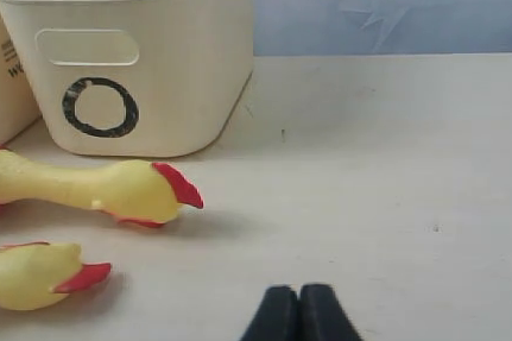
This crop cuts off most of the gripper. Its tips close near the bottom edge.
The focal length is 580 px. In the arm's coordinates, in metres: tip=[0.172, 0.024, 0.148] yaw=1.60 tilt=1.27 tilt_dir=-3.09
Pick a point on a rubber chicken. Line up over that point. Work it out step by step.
Rubber chicken: at (27, 276)
Spot straight below the gripper: below the image
Error right in the image ≈ -0.162 m
Error up in the image ≈ 0.160 m
Image right, in the arm's axes = (cos(yaw), sin(yaw)) = (cos(1.60), sin(1.60)) = (-0.029, 1.000)
Image up, in the arm's axes = (-sin(yaw), cos(yaw)) = (-1.000, -0.029)
Move = error right × image right + error up × image up = -0.162 × (-0.029, 1.000) + 0.160 × (-1.000, -0.029) = (-0.155, -0.167) m
New position = tip + move = (0.172, 0.024) + (-0.155, -0.167) = (0.017, -0.143) m
Distance to move = √((-0.155)² + (-0.167)²) = 0.228 m
Lined up to begin with (within 0.02 m)? 0.228 ≥ 0.02, so no
